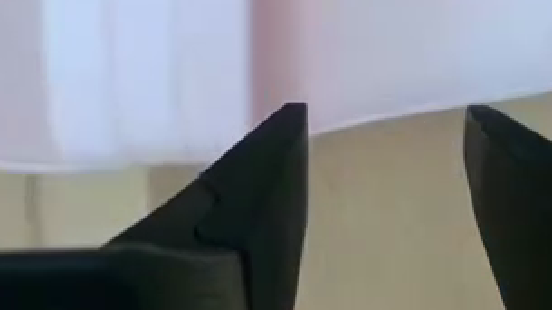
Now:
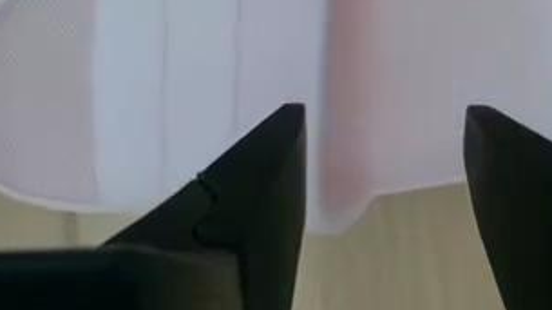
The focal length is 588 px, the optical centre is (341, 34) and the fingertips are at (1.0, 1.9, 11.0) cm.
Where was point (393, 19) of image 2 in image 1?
out of view
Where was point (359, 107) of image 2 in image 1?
[291, 53]
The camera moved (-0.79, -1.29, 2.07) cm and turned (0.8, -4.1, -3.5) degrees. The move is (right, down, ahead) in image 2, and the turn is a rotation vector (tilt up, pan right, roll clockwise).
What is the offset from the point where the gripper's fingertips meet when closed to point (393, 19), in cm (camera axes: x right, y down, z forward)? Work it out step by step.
Match in image 1: out of view, so can't triangulate
Estimated depth ≈ 18.5 cm
Right of the camera = (x − centre x) × depth ÷ focal length = (393 − 341) × 18.5 ÷ 588 = 1.6 cm
Down from the camera = (y − centre y) × depth ÷ focal length = (19 − 34) × 18.5 ÷ 588 = -0.5 cm
From the fingertips = (right, down, depth) − fingertips = (1.6, -0.5, 18.5) − (1.0, 1.9, 11.0) = (0.6, -2.4, 7.5) cm
Between the fingers? no
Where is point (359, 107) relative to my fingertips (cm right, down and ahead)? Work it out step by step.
Match in image 1: (291, 53)
Lens distortion: small
With the camera's turn undone = (291, 53) rotated by (-0.8, 4.1, 3.5) degrees = (332, 59)
Disparity in y = 59 − 107 = -48 px
Pixels from centre = 59 − 34 = 25 px
Depth = (focal length × move down − pixels from centre × move ahead) ÷ disparity = (588 × (-1.29) − 25 × 2.07) ÷ (-48) = (-758.52 − 51.75) ÷ (-48) = -810.27 ÷ (-48) = 16.9 cm
Right of the camera = (x − centre x) × depth ÷ focal length = (359 − 341) × 16.9 ÷ 588 = 0.5 cm
Down from the camera = (y − centre y) × depth ÷ focal length = (107 − 34) × 16.9 ÷ 588 = 2.1 cm
From the fingertips = (right, down, depth) − fingertips = (0.5, 2.1, 16.9) − (1.0, 1.9, 11.0) = (-0.5, 0.2, 5.9) cm
Between the fingers? no
